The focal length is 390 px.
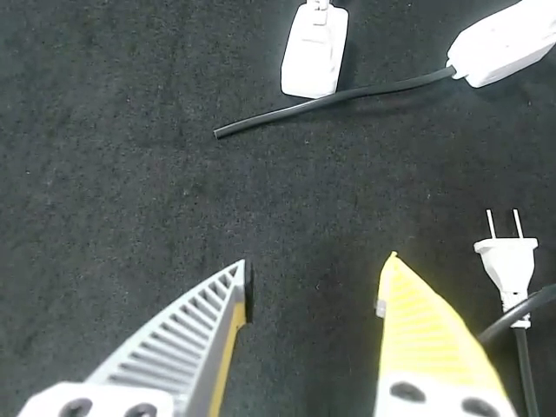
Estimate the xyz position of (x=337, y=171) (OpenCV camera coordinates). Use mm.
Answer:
(35, -17, 202)

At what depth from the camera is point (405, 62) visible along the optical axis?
0.223m

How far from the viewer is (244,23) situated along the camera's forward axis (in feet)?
0.766

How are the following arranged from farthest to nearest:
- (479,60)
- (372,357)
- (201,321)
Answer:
1. (479,60)
2. (372,357)
3. (201,321)

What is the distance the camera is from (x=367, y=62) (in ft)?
0.734

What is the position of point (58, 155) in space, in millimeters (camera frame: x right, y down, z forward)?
(-109, -25, 206)

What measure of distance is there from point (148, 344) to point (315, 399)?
0.106m

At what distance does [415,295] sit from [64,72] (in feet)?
0.711

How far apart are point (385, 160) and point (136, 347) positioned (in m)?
0.156

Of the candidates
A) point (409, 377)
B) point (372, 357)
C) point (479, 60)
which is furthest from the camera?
point (479, 60)

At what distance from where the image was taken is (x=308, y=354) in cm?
17.4

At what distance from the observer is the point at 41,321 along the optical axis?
18.0 cm

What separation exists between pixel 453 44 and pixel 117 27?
0.638 feet

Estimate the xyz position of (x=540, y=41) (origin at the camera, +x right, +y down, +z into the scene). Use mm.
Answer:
(143, -86, 207)

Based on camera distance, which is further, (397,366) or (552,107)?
(552,107)

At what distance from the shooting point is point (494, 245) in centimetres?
17.8

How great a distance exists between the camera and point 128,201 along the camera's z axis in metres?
0.197

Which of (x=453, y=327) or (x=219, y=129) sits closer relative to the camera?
(x=453, y=327)

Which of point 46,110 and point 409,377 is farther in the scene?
point 46,110

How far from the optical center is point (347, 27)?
0.232 metres

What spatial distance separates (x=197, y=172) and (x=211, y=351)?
4.93 inches

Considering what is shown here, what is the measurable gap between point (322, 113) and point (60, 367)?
0.572ft

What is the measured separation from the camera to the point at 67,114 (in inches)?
8.43
